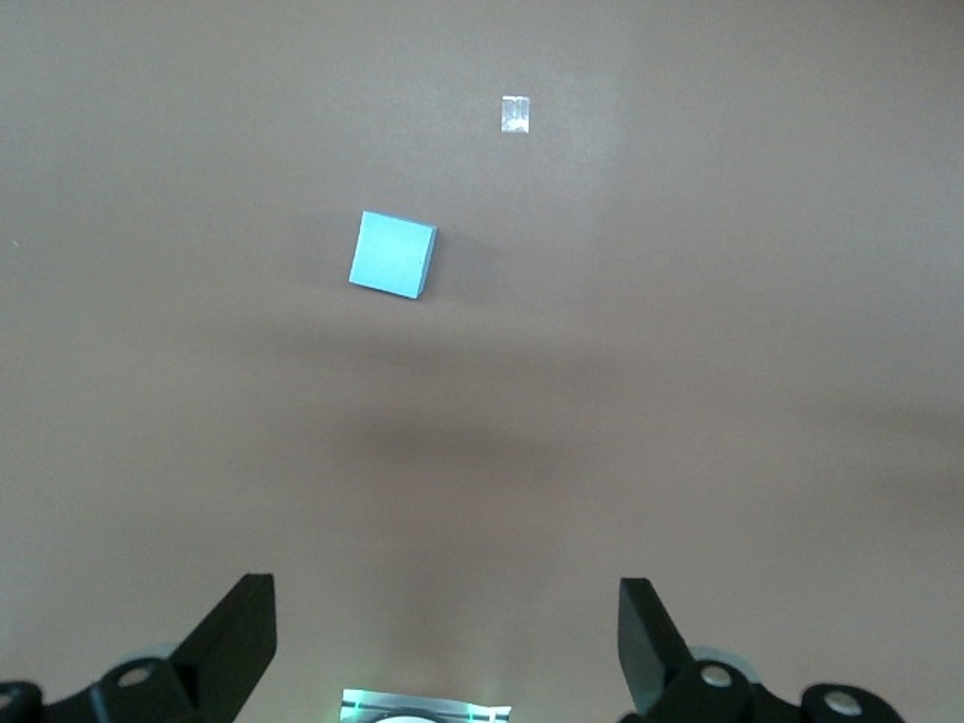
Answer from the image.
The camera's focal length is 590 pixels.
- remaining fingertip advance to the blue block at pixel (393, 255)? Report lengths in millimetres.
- 346 mm from the fingertips.
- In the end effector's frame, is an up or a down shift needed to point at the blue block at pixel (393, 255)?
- Go up.
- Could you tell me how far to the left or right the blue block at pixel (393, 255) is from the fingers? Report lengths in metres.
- It's 0.069 m left.
